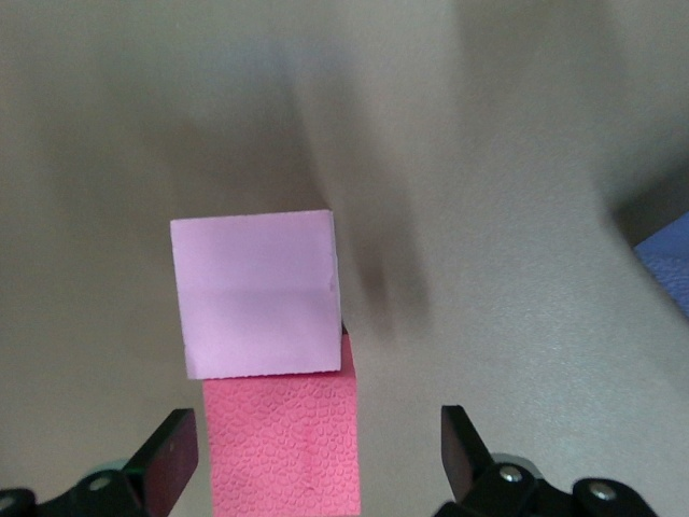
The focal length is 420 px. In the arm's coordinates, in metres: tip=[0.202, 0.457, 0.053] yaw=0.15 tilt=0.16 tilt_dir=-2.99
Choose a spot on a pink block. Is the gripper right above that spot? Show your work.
Pink block: pixel (258, 292)
Spot straight below the gripper: (319, 412)
Gap right in the picture: about -0.022 m
Gap up in the picture: about 0.049 m
Picture right, in the arm's axes = (cos(yaw), sin(yaw)) = (cos(0.15), sin(0.15)) = (0.989, 0.149)
Picture up, in the arm's axes = (-sin(yaw), cos(yaw)) = (-0.149, 0.989)
Move = gap right * picture right + gap up * picture up = -0.022 * (0.989, 0.149) + 0.049 * (-0.149, 0.989) = (-0.029, 0.045) m
Goal = tip + move = (0.202, 0.457) + (-0.029, 0.045) = (0.173, 0.502) m
Distance to move = sqrt((-0.029)^2 + 0.045^2) = 0.054 m
Lined up (within 0.02 m)? 0.054 >= 0.02, so no
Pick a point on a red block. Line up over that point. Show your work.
Red block: pixel (283, 442)
Spot straight below the gripper: (319, 412)
Gap right in the picture: about -0.014 m
Gap up in the picture: about -0.010 m
Picture right, in the arm's axes = (cos(yaw), sin(yaw)) = (cos(0.15), sin(0.15)) = (0.989, 0.149)
Picture up, in the arm's axes = (-sin(yaw), cos(yaw)) = (-0.149, 0.989)
Move = gap right * picture right + gap up * picture up = -0.014 * (0.989, 0.149) + (-0.010) * (-0.149, 0.989) = (-0.012, -0.012) m
Goal = tip + move = (0.202, 0.457) + (-0.012, -0.012) = (0.190, 0.445) m
Distance to move = sqrt((-0.012)^2 + (-0.012)^2) = 0.017 m
Already lined up (within 0.02 m)? 0.017 < 0.02, so yes
